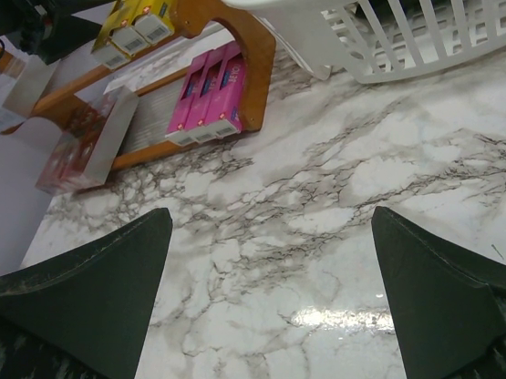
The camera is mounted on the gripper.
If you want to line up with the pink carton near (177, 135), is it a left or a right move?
left
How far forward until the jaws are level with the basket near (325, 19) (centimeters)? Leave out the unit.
22.7
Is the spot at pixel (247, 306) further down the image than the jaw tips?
yes
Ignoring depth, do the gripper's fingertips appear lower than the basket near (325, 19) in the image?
yes
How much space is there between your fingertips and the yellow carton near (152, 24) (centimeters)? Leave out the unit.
32.1
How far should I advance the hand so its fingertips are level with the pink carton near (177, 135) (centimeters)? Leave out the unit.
27.6
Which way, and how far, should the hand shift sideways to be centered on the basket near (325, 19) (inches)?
right by 1.7
